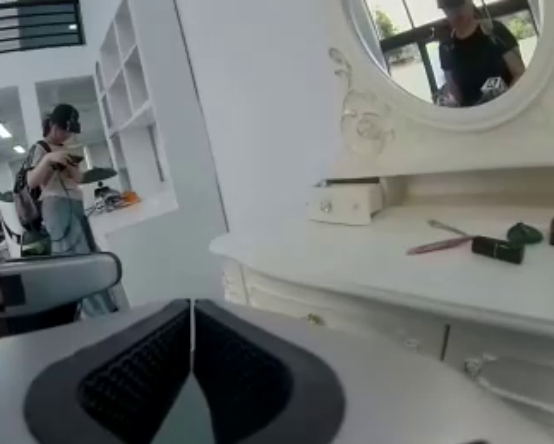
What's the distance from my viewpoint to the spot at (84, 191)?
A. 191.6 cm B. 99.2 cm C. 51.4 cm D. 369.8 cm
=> A
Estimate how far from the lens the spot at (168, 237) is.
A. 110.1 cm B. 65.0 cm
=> A
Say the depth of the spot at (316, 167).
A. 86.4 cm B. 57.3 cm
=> A
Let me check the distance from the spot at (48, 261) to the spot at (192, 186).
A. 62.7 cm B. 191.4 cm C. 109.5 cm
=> C
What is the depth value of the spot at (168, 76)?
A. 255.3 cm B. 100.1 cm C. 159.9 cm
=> B
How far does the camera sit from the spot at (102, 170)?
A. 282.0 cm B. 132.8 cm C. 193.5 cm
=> C
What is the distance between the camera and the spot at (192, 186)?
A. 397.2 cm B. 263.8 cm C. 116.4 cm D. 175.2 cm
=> C
